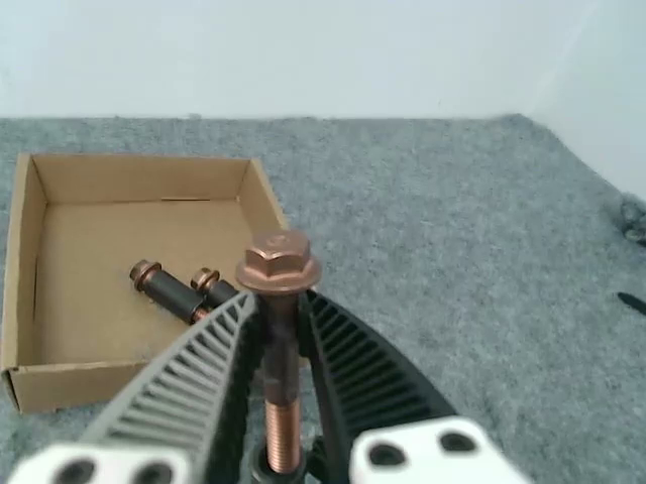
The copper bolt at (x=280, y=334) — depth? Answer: about 11.5 cm
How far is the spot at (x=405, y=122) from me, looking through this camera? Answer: about 56.6 cm
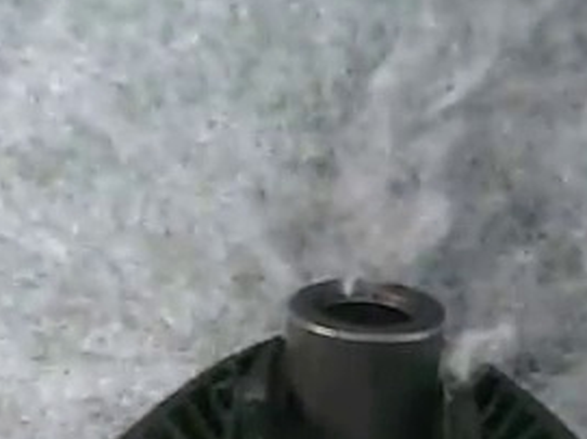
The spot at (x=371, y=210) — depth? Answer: about 13.0 cm
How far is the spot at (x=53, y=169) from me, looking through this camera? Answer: about 13.4 cm
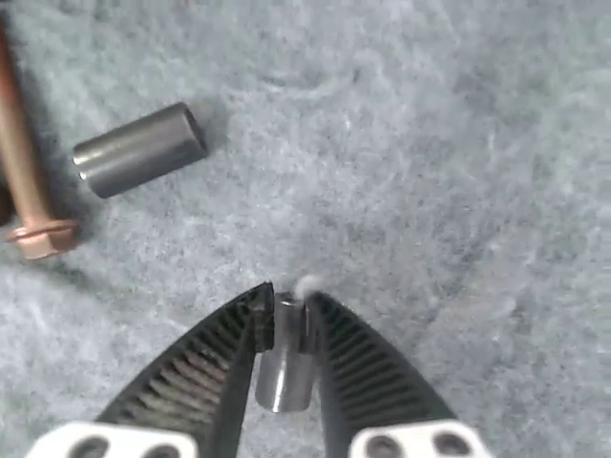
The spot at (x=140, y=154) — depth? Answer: about 12.6 cm
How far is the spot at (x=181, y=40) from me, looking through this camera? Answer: about 14.1 cm
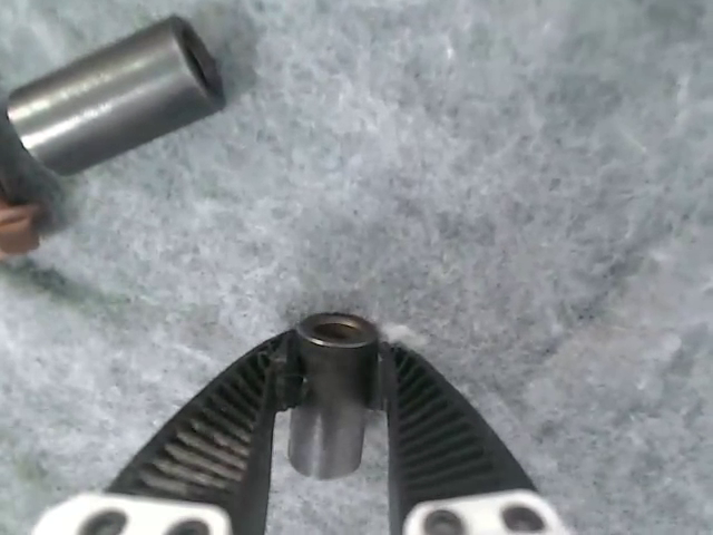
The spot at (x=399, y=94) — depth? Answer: about 10.7 cm
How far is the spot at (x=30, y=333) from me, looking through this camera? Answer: about 12.3 cm
